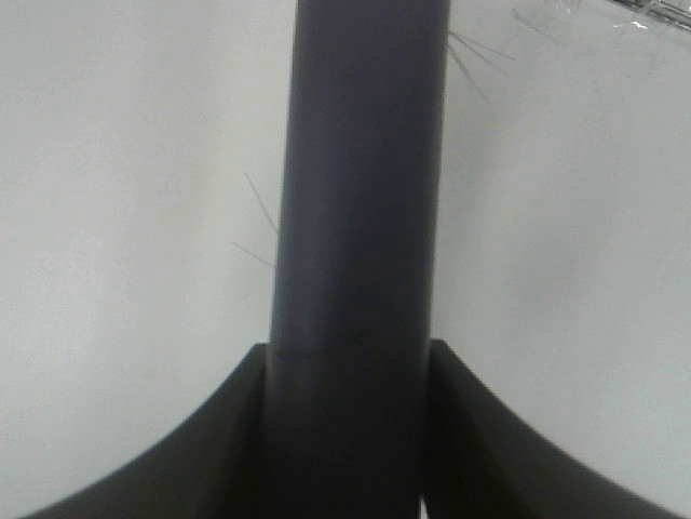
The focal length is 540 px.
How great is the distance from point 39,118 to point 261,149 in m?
0.095

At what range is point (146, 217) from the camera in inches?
9.81

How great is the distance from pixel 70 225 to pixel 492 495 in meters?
0.229

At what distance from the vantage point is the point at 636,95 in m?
0.276

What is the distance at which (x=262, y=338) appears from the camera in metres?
0.266

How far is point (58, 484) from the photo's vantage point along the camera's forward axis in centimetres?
26.1

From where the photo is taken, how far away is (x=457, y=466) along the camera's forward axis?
88 mm

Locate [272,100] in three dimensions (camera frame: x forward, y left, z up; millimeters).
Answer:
(251, 34, 65)

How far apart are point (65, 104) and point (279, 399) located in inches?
7.95

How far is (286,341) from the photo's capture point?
9.1cm

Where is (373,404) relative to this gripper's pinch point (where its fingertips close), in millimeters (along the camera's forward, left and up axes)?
(-31, -4, 4)

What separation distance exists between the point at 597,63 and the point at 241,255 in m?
0.200

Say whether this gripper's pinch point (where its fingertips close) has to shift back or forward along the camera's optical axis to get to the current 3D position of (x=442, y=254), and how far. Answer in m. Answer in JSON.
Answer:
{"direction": "forward", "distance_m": 0.153}

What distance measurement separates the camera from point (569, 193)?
278 millimetres

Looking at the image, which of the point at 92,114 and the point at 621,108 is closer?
the point at 92,114

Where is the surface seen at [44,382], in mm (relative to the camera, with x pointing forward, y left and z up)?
(253, 139, -65)

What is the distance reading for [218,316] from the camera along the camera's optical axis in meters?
0.261

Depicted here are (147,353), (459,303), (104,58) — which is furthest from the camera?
(459,303)

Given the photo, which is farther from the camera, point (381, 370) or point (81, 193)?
point (81, 193)

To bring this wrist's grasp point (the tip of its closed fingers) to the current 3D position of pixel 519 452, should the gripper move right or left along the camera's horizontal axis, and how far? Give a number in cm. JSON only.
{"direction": "right", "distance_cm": 2.4}

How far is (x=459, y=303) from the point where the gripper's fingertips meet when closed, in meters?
0.168

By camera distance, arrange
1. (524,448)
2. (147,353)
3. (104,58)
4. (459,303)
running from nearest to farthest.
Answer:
(524,448) → (104,58) → (147,353) → (459,303)

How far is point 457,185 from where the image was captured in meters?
0.269

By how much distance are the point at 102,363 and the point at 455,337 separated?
6.82 inches

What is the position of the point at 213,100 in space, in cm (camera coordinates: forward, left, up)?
(24.7, 6.0, 6.4)
